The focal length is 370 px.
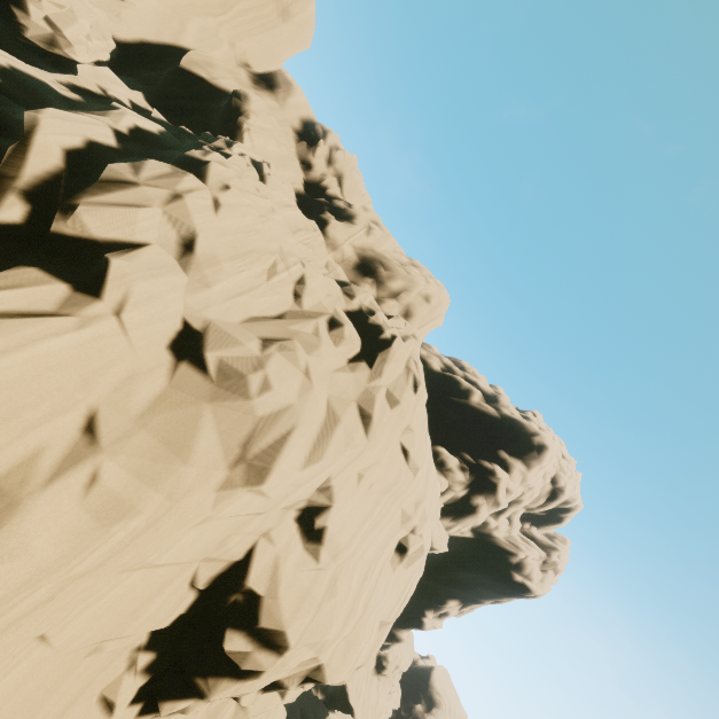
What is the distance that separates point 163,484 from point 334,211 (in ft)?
71.6

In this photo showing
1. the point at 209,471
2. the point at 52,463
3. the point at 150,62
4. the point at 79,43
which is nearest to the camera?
the point at 52,463

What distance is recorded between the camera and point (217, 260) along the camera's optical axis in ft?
37.3

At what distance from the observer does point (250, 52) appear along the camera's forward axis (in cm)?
2619

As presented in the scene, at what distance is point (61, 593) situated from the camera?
6368 mm

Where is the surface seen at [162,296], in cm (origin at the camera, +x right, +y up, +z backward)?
(-511, 163, -955)

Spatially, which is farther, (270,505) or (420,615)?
(420,615)

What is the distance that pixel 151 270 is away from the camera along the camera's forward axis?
31.7 feet

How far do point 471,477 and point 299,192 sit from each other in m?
24.8

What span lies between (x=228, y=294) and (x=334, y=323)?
4470 millimetres

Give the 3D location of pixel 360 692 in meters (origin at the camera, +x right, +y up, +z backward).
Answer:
(0.14, -38.11, -41.72)

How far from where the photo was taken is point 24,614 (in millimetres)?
6060

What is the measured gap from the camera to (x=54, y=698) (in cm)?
758

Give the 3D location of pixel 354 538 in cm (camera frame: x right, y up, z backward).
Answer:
(-15, -597, -1219)

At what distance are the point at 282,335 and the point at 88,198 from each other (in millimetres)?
6174

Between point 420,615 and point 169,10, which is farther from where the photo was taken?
point 420,615

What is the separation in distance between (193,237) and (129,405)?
5622 mm

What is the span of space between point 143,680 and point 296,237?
17076mm

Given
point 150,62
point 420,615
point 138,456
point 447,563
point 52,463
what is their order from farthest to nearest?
point 420,615 → point 447,563 → point 150,62 → point 138,456 → point 52,463

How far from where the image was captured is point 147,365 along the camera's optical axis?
8.72m

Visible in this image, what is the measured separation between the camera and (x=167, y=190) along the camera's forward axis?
10945 mm

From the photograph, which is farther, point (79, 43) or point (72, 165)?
point (79, 43)

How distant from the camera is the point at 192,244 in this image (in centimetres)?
1105
